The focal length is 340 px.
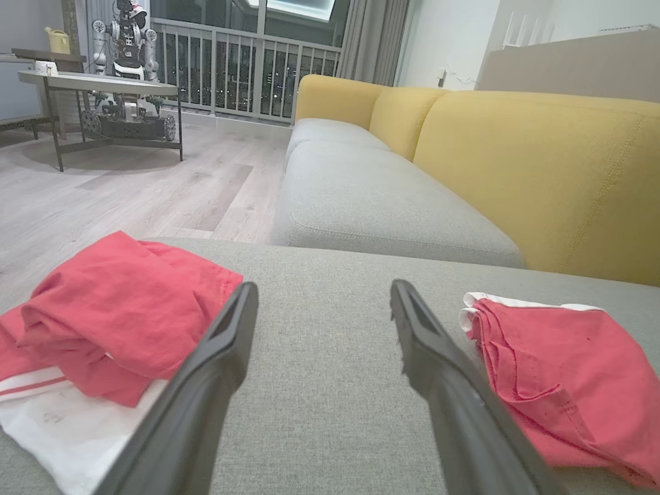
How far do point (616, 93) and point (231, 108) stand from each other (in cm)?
307.6

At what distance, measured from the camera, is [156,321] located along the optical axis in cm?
23.5

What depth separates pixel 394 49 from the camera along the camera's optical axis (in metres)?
2.97

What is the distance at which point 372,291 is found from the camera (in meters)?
0.41

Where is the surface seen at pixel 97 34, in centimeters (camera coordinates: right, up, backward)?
(-147.1, 135.1, -198.9)

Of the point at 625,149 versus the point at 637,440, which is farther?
the point at 625,149

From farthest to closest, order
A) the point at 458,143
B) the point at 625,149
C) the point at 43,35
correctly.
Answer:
the point at 43,35 > the point at 458,143 > the point at 625,149

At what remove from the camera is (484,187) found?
38.53 inches

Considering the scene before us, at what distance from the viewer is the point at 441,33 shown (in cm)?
212.6

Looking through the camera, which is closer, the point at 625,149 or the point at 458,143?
the point at 625,149

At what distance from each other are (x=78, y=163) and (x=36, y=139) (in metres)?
0.59

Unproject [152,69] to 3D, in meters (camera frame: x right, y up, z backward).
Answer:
(-1.236, 1.241, -2.240)

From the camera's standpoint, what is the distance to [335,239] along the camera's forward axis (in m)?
0.68

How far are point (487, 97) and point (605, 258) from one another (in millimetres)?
654

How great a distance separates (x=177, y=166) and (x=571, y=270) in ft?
6.39

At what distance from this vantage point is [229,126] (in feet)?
10.51

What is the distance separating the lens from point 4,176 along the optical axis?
1440 millimetres

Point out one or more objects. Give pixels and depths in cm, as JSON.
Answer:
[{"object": "yellow sofa backrest", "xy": [570, 172], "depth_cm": 69.1}, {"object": "folded garment", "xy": [570, 377], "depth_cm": 27.0}, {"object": "low table", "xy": [95, 82], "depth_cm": 149.2}]
